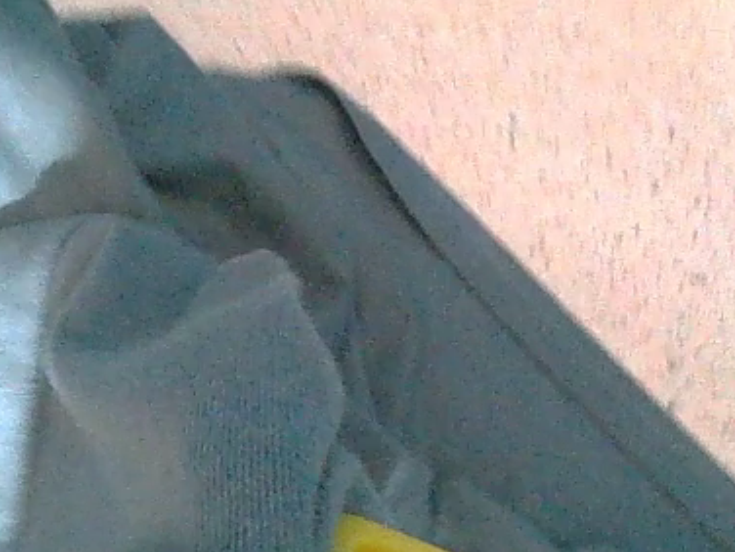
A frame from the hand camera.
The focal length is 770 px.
1. What depth does the camera see pixel 472,59 at? Tell me briefly.
It's roughly 0.376 m from the lens.
2. Give me the depth of pixel 622,466. Tell me briefly.
About 0.311 m.
3. Estimate how far pixel 622,466 lies from pixel 472,59 in the physical scene. Tell me briefly.
Roughly 0.198 m.
4. Range to pixel 665,147? Tell me briefly.
Roughly 0.374 m.
5. Could you estimate how far pixel 432,453 is from the camera? Tell me briefly.
0.292 m from the camera.
6. How far off is pixel 452,206 from whoever took this picture? Tell me briefly.
The depth is 0.339 m.
7. Using depth, how far is pixel 452,206 from pixel 665,147? Tell me briefly.
About 0.114 m apart.
8. Find the distance between pixel 429,34 and the camera. Tell me briefly.
Roughly 0.378 m from the viewpoint.
